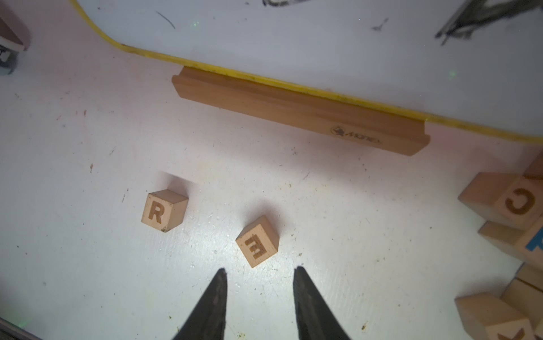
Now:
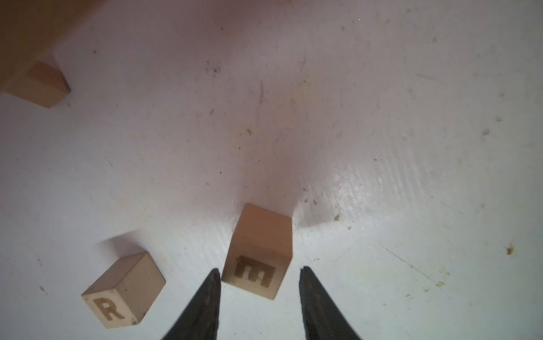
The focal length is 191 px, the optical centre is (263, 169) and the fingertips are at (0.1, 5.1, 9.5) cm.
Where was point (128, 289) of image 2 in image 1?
[175, 210]
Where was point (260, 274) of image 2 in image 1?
[256, 250]
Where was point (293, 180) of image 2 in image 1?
[293, 221]
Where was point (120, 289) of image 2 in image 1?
[173, 207]
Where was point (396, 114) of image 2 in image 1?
[350, 226]
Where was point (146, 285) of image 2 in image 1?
[178, 216]
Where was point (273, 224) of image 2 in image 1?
[272, 233]
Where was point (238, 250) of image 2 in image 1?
[256, 231]
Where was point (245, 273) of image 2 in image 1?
[250, 244]
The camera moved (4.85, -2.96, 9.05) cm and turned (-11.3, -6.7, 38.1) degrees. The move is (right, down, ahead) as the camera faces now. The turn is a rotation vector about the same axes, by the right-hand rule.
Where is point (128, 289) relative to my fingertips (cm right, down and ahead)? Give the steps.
Same point in image 1: (175, 210)
Lens distortion: small
Corrected for the turn = (175, 210) rotated by (11.3, 6.7, -38.1) degrees = (231, 208)
Disparity in x = 231 - 128 = 103 px
Pixels from centre = 231 - 263 = -32 px
Depth = (focal length × move right - pixels from centre × move ahead) / disparity = (191 × 4.85 - (-32) × 9.05) / 103 = (926.35 - (-289.6)) / 103 = 1215.95 / 103 = 11.8 cm
Right of the camera ≈ -8.4 cm
Down from the camera ≈ 6.9 cm
Offset = (right, down, depth) - fingertips = (-8.4, 6.9, 11.8) - (0.1, 5.1, 9.5) = (-8.5, 1.8, 2.3) cm
Is that point where the fingertips would close? no
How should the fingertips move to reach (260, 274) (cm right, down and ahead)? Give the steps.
Same point in image 1: (256, 250)
Lens distortion: small
Corrected for the turn = (256, 250) rotated by (11.3, 6.7, -38.1) degrees = (314, 193)
Disparity in y = 193 - 274 = -81 px
Pixels from centre = 193 - 169 = 24 px
Depth = (focal length × move down - pixels from centre × move ahead) / disparity = (191 × (-2.96) - 24 × 9.05) / (-81) = (-565.36 - 217.2) / (-81) = -782.56 / (-81) = 9.7 cm
Right of the camera ≈ -0.2 cm
Down from the camera ≈ 5.0 cm
Offset = (right, down, depth) - fingertips = (-0.2, 5.0, 9.7) - (0.1, 5.1, 9.5) = (-0.3, -0.1, 0.2) cm
Is that point where the fingertips would close? yes
